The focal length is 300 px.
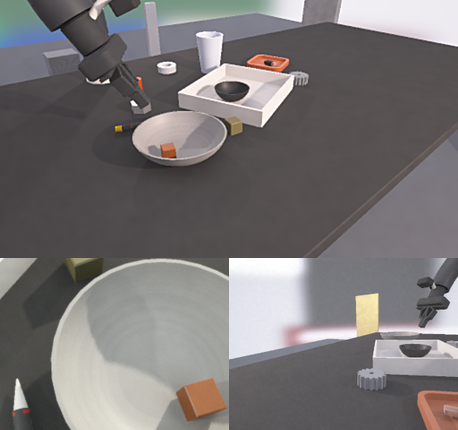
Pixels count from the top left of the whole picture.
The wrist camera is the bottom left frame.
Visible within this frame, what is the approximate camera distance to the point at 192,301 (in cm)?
25.2

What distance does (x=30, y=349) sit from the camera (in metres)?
0.24

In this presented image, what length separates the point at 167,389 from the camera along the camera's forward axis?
9.34 inches

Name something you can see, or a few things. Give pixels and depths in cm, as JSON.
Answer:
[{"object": "bowl", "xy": [165, 350], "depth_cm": 24.9}, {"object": "block", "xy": [200, 399], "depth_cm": 21.2}]

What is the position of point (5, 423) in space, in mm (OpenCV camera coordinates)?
(-81, 59, 219)

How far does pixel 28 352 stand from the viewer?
0.24 metres

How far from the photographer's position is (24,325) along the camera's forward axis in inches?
9.83

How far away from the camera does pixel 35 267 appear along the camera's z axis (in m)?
0.27

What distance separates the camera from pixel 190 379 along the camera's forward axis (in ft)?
0.79

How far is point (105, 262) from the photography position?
0.923ft
